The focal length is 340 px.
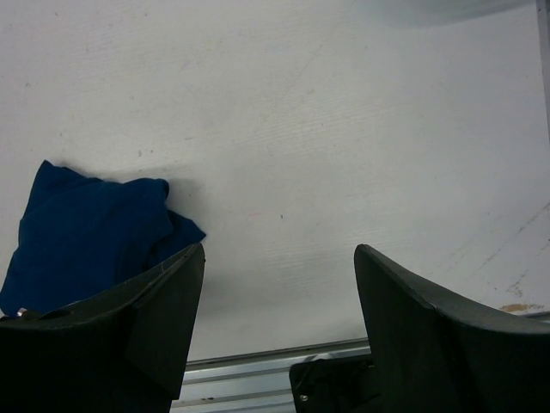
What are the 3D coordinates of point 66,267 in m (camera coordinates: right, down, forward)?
(-0.243, 0.062, 0.377)

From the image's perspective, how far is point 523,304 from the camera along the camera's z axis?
1.280ft

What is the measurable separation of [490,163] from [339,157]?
0.17m

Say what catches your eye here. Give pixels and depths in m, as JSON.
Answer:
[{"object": "rail", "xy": [258, 379], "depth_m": 0.423}, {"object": "navy shirt", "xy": [78, 231], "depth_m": 0.368}]

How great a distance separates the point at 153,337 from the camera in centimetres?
9.1

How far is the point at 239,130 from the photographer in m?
0.39

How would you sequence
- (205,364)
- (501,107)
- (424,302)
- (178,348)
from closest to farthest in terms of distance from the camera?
(424,302), (178,348), (501,107), (205,364)

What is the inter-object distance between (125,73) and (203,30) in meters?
0.10

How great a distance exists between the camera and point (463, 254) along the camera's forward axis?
0.39m

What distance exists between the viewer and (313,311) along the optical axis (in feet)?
1.34

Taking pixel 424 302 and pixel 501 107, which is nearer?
pixel 424 302

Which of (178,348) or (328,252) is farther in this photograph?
(328,252)

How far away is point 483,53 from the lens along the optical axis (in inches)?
14.23

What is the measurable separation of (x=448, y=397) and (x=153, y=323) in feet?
0.24

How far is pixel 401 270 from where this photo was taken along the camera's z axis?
0.363ft

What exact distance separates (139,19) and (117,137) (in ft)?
0.45

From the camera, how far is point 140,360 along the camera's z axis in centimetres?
8.3

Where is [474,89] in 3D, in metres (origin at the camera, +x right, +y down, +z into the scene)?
(0.211, -0.134, 0.366)
